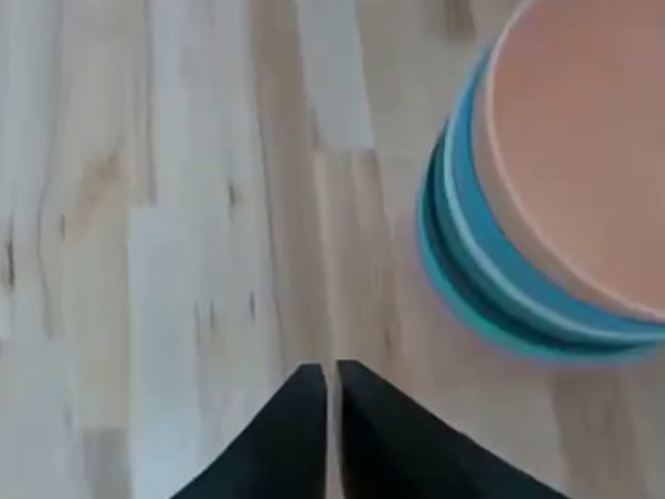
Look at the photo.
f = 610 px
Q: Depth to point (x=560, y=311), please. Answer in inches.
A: 10.3 inches
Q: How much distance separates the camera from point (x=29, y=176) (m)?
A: 0.412 meters
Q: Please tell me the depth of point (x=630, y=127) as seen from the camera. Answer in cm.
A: 29.2 centimeters
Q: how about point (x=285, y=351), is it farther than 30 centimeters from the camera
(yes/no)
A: yes
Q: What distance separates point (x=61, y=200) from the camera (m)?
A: 0.408 meters
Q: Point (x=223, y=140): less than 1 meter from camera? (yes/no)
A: yes
